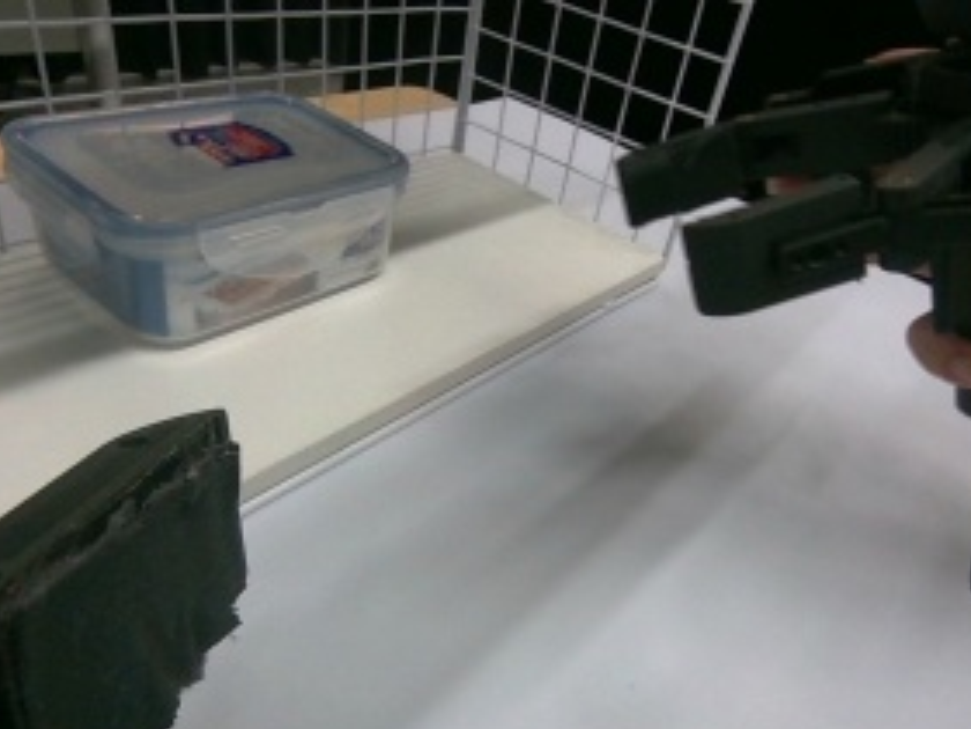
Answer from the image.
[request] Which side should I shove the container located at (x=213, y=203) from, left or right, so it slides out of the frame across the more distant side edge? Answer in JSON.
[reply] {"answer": "left"}
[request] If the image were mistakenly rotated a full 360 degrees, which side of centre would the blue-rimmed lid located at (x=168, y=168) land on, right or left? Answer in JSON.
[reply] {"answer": "left"}
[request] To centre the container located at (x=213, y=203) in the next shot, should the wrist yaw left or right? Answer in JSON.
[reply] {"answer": "left"}
